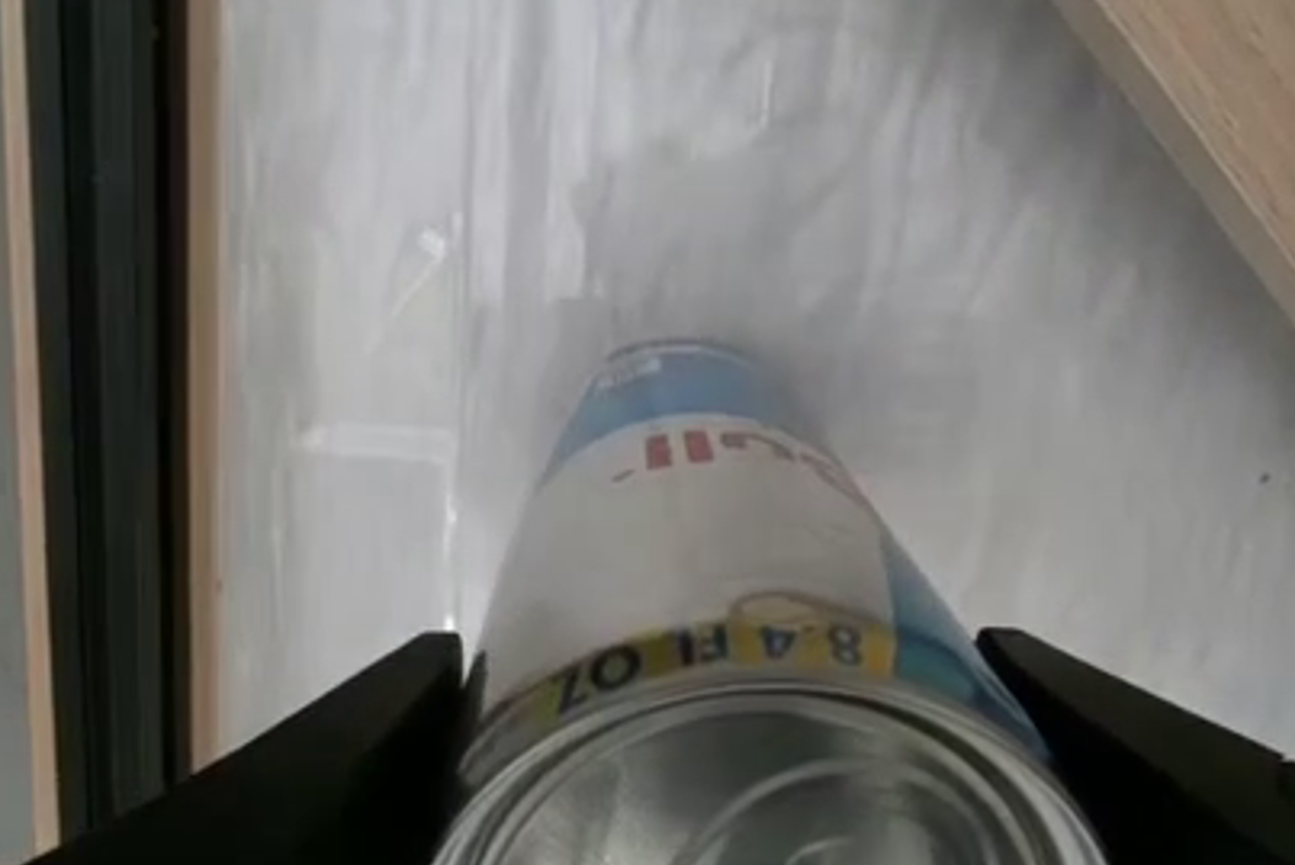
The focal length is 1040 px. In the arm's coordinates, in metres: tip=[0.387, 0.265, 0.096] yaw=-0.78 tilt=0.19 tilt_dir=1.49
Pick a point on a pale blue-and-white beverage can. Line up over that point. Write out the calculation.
Pale blue-and-white beverage can: pixel (743, 757)
Going straight down, the gripper lands at: (702, 674)
Offset right in the image ~ 0.004 m
Offset up in the image ~ 0.009 m, ignoring height (the point only appears below the landing spot because of the viewpoint)
Image right, in the arm's axes = (cos(yaw), sin(yaw)) = (cos(-0.78), sin(-0.78)) = (0.711, -0.703)
Image up, in the arm's axes = (-sin(yaw), cos(yaw)) = (0.703, 0.711)
Move = offset right * image right + offset up * image up = 0.004 * (0.711, -0.703) + 0.009 * (0.703, 0.711) = (0.009, 0.004) m
Goal = tip + move = (0.387, 0.265) + (0.009, 0.004) = (0.396, 0.269) m
Length of the move = sqrt(0.009**2 + 0.004**2) = 0.010 m
Lined up before the move (within 0.02 m)? 0.010 < 0.02, so yes
